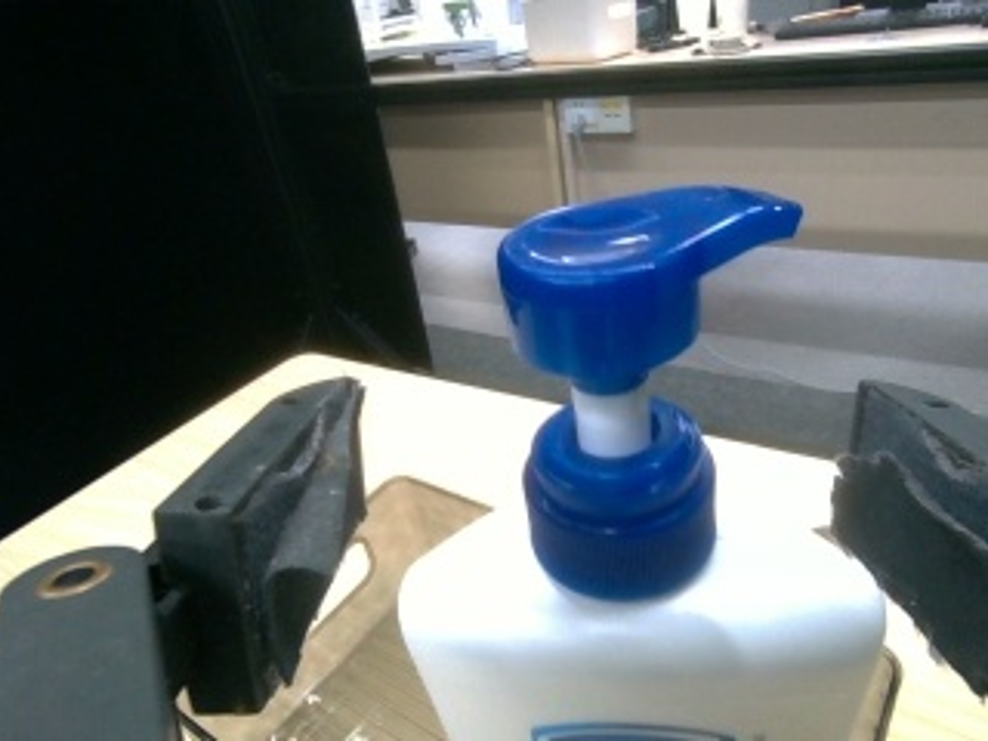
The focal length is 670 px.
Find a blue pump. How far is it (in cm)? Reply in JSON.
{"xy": [606, 260], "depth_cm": 9.5}
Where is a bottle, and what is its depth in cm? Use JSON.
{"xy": [625, 619], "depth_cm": 12.3}
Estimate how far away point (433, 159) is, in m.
1.821
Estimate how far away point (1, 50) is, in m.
1.032
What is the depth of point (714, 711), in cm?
12.6
